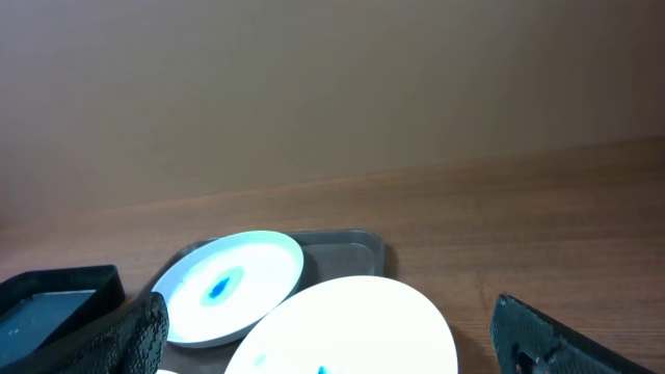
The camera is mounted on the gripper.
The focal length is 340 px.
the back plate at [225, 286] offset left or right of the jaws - 12.8 cm left
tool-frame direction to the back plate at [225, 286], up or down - down
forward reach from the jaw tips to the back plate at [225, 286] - 25.0 cm
